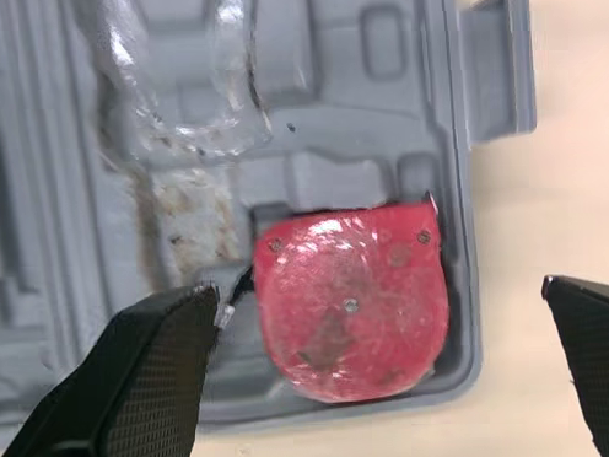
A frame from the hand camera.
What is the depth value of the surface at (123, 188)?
16.4cm
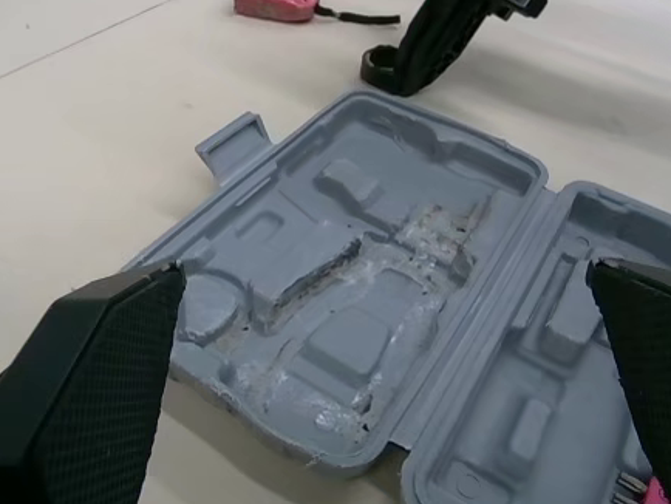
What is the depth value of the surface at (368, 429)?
21.4cm
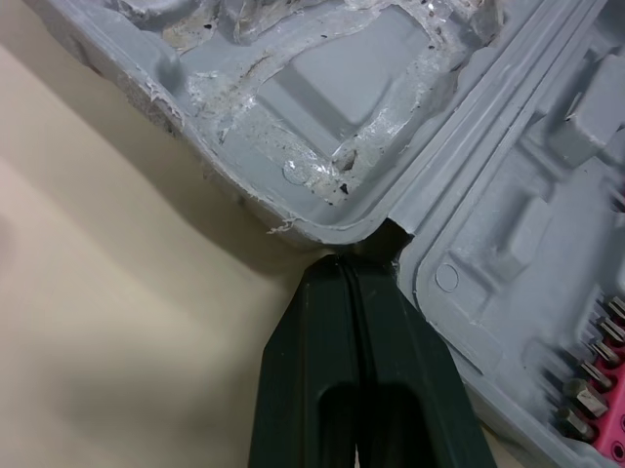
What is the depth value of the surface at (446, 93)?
12.2cm
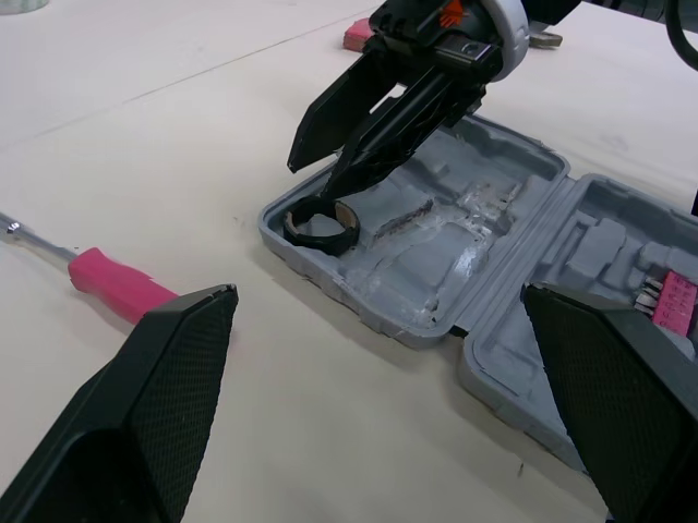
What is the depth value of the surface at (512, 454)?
18.2cm
